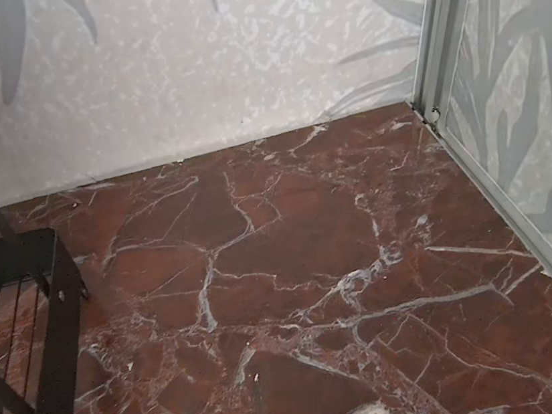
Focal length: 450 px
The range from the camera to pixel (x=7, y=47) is 453 millimetres.
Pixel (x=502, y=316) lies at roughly 348 millimetres from the camera.
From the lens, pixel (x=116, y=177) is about 515 millimetres away.
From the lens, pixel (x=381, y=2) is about 524 millimetres away.
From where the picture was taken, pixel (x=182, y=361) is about 344 millimetres away.
